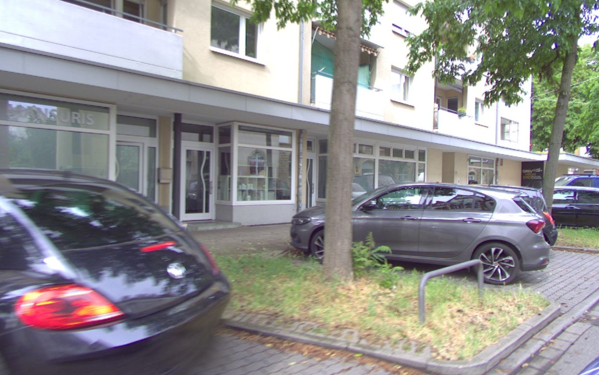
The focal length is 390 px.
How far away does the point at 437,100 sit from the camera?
21.7 meters

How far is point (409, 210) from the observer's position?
6.63m

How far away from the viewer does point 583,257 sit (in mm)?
8835

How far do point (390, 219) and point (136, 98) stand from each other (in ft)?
19.0

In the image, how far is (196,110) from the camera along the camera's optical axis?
383 inches

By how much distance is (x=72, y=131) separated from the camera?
801 centimetres

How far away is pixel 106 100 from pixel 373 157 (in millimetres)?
10116

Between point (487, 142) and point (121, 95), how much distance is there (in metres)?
17.3

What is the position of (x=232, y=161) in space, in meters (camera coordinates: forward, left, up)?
(11.02, 1.91, 0.71)

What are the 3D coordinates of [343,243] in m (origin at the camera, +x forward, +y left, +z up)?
(6.88, -0.76, -0.94)

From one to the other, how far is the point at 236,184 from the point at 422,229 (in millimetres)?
5945

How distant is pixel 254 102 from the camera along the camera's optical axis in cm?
960

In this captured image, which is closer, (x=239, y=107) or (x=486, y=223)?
(x=486, y=223)

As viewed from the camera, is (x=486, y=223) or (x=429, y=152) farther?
(x=429, y=152)

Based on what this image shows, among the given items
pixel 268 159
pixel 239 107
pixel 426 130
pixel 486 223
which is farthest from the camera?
pixel 426 130

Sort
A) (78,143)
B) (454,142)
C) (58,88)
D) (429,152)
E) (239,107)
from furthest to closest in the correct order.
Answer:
(429,152), (454,142), (239,107), (78,143), (58,88)

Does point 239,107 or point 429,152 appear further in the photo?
point 429,152

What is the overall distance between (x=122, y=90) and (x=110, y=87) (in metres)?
0.35

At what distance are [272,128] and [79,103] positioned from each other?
5395 mm

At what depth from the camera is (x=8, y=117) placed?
7.24 meters

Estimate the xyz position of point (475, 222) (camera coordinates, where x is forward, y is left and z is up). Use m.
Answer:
(6.34, -2.74, -0.52)

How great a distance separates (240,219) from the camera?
11.2 m

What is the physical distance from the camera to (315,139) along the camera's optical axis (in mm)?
14701
